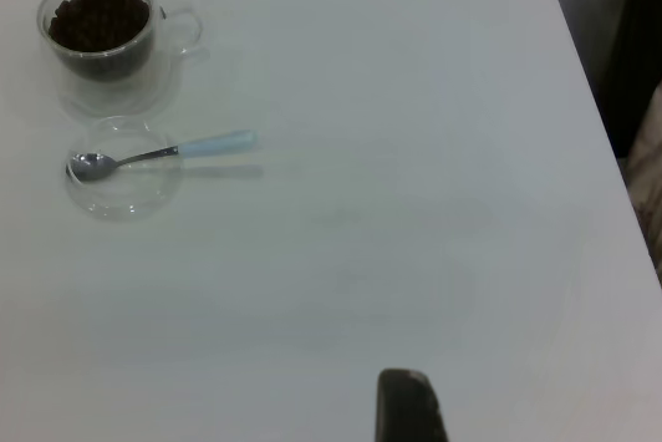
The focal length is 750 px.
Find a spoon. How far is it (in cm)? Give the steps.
Pixel: (91, 166)
Endpoints: (66, 170), (254, 143)
Size in pixels = sqrt((254 - 66)^2 + (170 - 143)^2) = 190 px
Real size: about 14.3 cm
Depth = focal length * real size / size in pixels = 750 * 14.3 / 190 = 56.4 cm
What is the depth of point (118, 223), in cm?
54.8
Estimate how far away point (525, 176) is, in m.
0.56
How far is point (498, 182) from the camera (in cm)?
55.7
